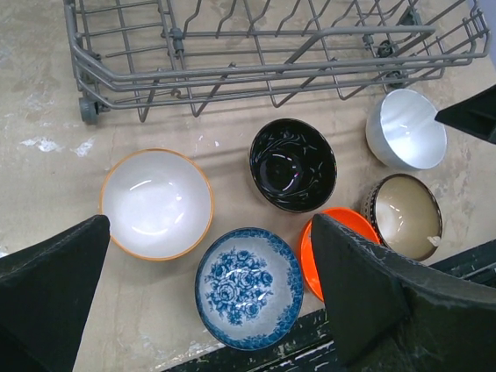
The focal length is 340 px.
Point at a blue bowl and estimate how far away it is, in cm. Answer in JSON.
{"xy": [248, 287], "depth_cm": 39.1}
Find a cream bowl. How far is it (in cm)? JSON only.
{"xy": [156, 203], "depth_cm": 37.3}
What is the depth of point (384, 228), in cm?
47.7
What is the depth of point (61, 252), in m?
0.104
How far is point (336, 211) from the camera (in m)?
0.406
